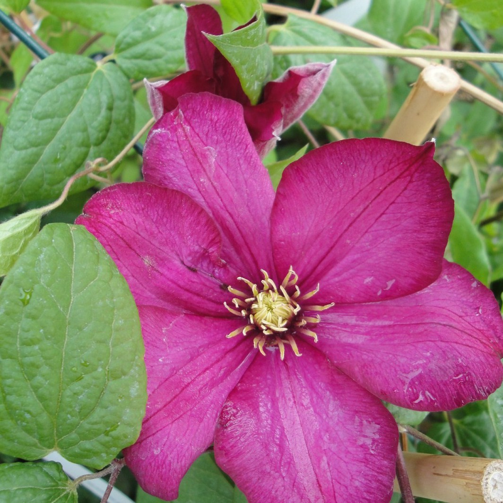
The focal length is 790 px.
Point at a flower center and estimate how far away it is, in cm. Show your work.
Position in the image: (275, 313)
Edge pixels: (224, 303), (318, 322)
Size in pixels = sqrt((318 - 224)^2 + (322 - 303)^2) = 96 px
Real size: about 2.8 cm
Distance = focal length * real size / size in pixels = 790 * 2.8 / 96 = 23.0 cm
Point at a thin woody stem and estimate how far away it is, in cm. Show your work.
Position in the image: (94, 168)
Edge pixels: (40, 212), (154, 121)
Size in pixels = sqrt((154 - 40)^2 + (212 - 121)^2) = 146 px
Real size: about 4.3 cm
Distance = focal length * real size / size in pixels = 790 * 4.3 / 146 = 23.3 cm
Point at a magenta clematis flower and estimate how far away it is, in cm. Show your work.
Position in the image: (228, 83)
Edge pixels: (144, 81), (307, 107)
Size in pixels = sqrt((307 - 144)^2 + (107 - 81)^2) = 165 px
Real size: about 4.8 cm
Distance = focal length * real size / size in pixels = 790 * 4.8 / 165 = 23.0 cm
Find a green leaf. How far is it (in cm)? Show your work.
Position in the image: (343, 81)
Edge pixels: (285, 23), (372, 118)
Size in pixels = sqrt((372 - 285)^2 + (118 - 23)^2) = 129 px
Real size: about 4.6 cm
Distance = focal length * real size / size in pixels = 790 * 4.6 / 129 = 28.2 cm
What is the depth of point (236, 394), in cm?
21.2
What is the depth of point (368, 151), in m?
0.207
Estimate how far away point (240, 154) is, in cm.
21.6
